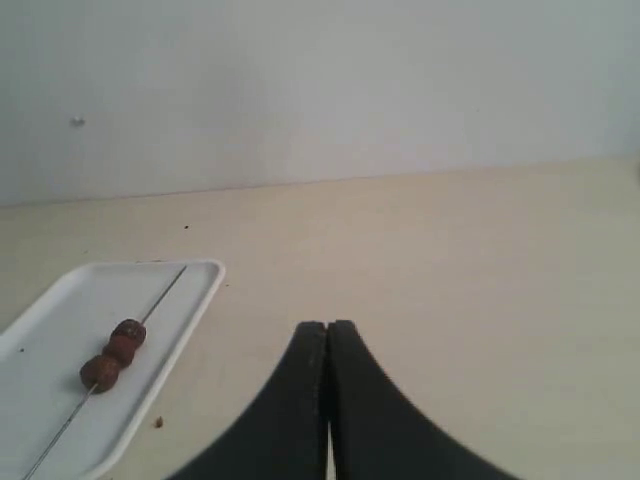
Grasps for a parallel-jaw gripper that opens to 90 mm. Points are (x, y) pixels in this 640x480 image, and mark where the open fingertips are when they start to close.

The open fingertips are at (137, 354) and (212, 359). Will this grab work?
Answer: No

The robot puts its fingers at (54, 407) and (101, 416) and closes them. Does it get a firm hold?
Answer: No

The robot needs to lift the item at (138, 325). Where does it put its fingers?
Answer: [[88, 349], [150, 369]]

